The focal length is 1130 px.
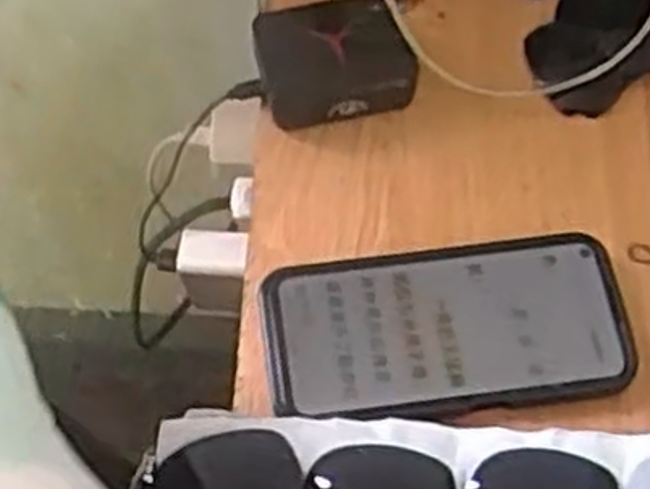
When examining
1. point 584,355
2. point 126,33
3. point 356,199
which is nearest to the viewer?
point 584,355

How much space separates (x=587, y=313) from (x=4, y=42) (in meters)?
0.52

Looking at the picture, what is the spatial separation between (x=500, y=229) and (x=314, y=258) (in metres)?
0.09

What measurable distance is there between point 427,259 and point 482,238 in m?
0.04

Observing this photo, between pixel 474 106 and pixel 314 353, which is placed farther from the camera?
pixel 474 106

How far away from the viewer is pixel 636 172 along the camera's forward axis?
1.891ft

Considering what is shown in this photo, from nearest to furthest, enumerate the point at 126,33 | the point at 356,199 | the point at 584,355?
the point at 584,355 < the point at 356,199 < the point at 126,33

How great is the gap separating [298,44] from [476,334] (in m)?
0.18

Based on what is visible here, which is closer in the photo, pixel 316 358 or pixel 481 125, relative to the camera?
pixel 316 358

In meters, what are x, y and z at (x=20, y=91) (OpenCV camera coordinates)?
(-0.236, -0.118, 0.887)

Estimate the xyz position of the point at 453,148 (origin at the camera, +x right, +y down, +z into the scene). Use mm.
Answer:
(66, -49, 586)

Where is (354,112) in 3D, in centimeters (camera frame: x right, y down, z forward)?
(1.5, -6.7, 58.3)

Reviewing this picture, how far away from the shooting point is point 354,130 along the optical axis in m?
0.58

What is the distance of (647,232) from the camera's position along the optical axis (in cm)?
55.6

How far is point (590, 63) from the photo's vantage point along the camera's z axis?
614mm

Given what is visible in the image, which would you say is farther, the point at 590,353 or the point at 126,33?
the point at 126,33

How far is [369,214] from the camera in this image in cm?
55.8

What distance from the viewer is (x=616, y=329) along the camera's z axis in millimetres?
521

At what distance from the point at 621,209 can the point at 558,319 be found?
8.0cm

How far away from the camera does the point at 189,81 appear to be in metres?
0.90

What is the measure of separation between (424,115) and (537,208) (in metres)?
0.08

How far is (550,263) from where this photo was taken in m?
0.54

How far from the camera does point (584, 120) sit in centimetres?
59.3
